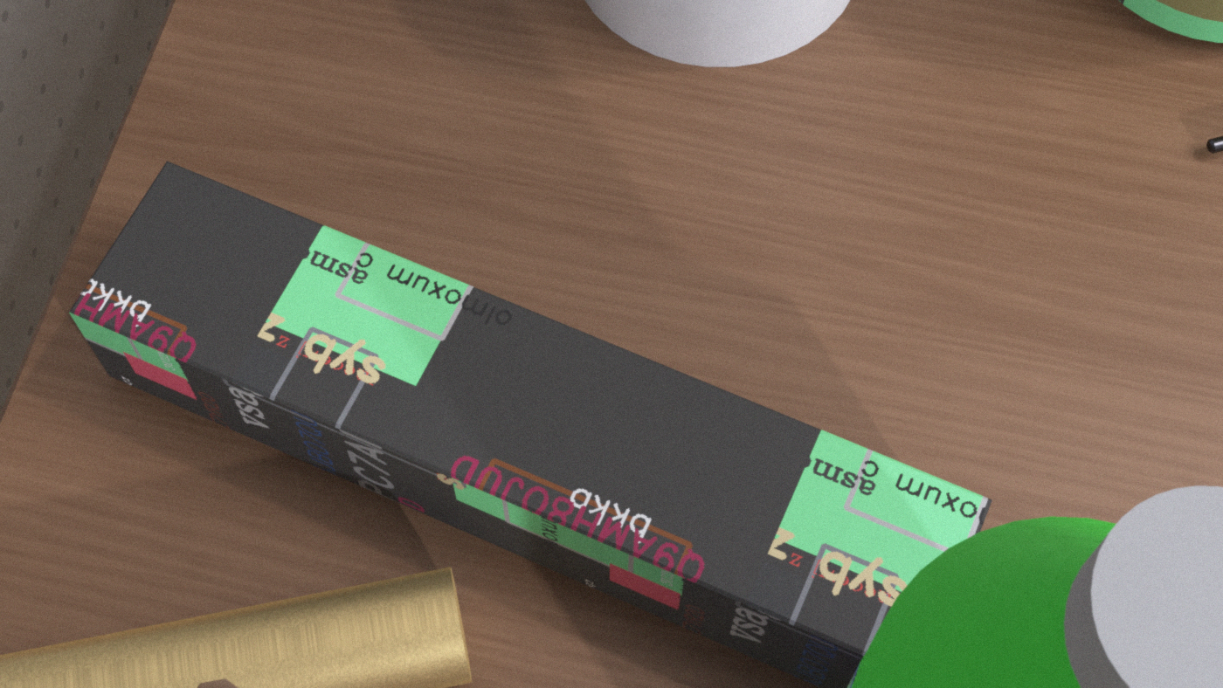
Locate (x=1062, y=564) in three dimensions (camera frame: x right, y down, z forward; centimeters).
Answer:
(6.1, 3.0, 23.6)

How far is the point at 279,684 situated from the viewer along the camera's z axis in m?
0.38

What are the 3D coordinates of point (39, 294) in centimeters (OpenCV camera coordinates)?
(-23.1, -2.0, 70.5)

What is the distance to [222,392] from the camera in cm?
40.8

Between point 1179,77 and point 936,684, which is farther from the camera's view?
point 1179,77

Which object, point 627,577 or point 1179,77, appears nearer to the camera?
point 627,577

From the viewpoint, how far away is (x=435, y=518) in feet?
1.38

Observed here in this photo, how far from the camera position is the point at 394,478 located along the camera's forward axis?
408 mm

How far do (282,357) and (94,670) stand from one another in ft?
0.26

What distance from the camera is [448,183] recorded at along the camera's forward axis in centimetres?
46.3

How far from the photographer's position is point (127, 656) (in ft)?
1.25

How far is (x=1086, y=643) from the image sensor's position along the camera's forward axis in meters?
0.20

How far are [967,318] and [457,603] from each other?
0.494 ft

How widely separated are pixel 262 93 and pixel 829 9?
0.512 ft

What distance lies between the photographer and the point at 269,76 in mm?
477

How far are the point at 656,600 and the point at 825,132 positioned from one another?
14.3 centimetres

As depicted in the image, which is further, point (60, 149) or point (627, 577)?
point (60, 149)
